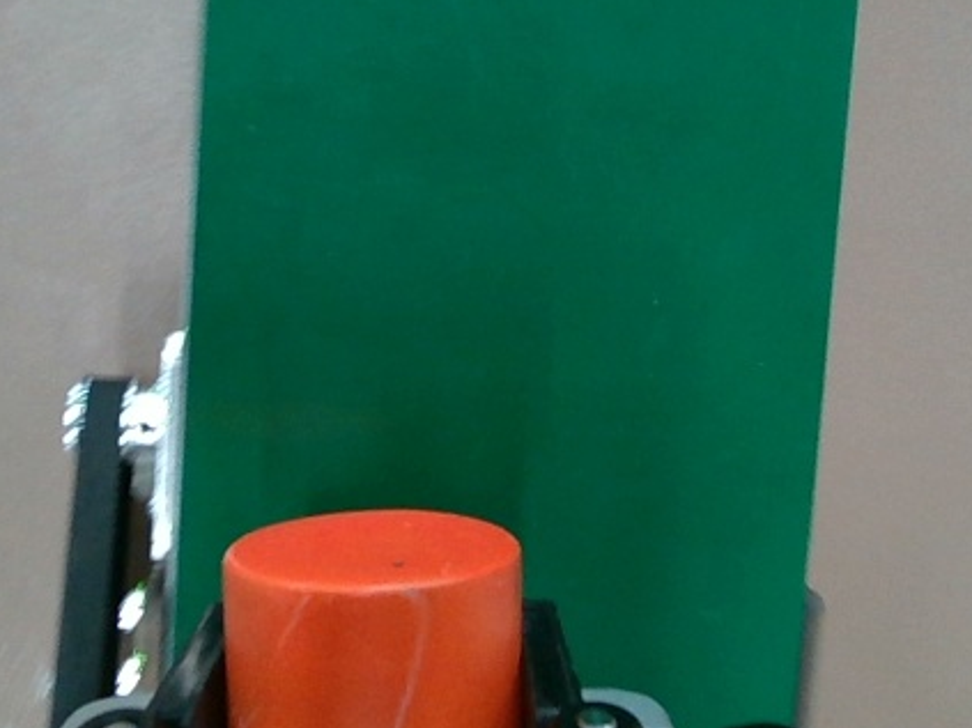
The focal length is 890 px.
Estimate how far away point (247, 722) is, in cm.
12.1
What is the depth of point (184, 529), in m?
0.189
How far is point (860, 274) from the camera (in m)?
0.293
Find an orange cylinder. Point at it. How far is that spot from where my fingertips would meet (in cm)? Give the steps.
Where the fingertips would meet: pixel (383, 649), depth ≈ 16.4 cm
Orange cylinder: pixel (371, 671), depth ≈ 11.2 cm
Ahead = object depth − fingertip depth = 11.2 − 16.4 = -5.2 cm
Right of the fingertips ≈ 0.2 cm
Down from the fingertips ≈ -1.7 cm
Distance = √(ahead² + right² + down²) = √((-5.2)² + 0.2² + (-1.7)²) = 5.5 cm
